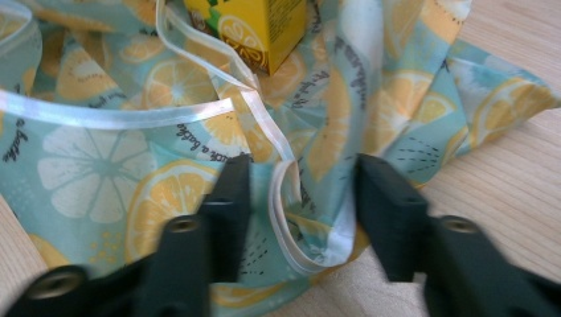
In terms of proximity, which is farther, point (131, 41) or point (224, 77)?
point (131, 41)

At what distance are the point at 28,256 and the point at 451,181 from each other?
0.208 m

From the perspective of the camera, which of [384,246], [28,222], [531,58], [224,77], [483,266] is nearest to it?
[483,266]

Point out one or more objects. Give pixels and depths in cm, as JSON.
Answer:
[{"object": "carton", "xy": [258, 25], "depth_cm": 15.3}]

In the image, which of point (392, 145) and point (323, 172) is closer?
point (323, 172)

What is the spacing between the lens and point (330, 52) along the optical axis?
179mm

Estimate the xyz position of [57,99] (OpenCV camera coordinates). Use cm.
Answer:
(-13.0, -3.4, 16.7)

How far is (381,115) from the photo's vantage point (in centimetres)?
13.7

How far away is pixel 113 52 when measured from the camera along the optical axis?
0.602 feet

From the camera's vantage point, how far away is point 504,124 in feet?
0.443

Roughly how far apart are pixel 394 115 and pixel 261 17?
84mm

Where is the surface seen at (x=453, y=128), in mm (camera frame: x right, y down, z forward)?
(81, -14, 134)

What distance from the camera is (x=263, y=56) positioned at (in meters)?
0.169

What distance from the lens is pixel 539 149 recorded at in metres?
0.147

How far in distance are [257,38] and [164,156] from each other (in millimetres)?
84

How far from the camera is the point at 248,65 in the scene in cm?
18.4

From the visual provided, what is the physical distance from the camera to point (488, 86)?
13.3 centimetres

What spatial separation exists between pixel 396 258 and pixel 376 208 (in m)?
0.014
